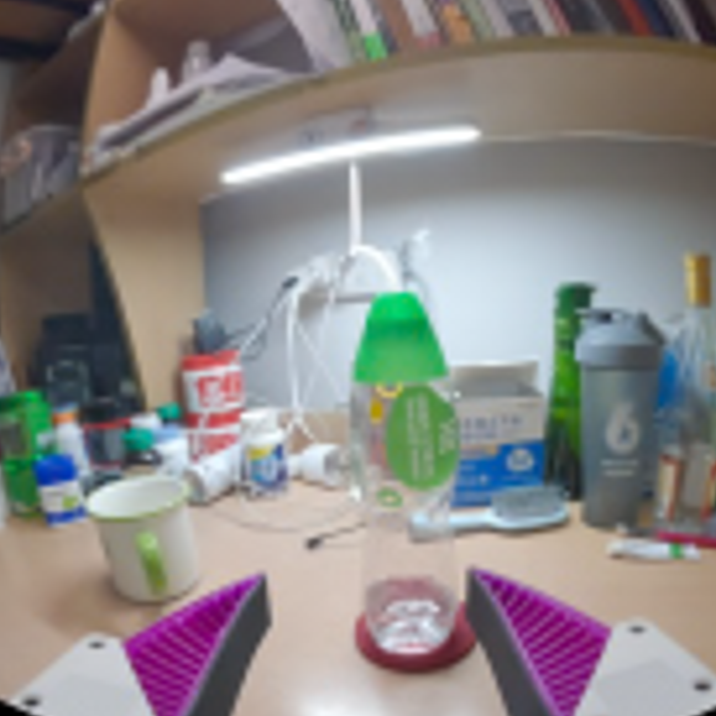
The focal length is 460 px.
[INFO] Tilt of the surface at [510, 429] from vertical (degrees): 1°
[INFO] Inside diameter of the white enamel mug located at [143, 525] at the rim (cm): 9.1 cm
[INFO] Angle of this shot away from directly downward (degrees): 84°
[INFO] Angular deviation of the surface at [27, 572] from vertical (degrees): 90°
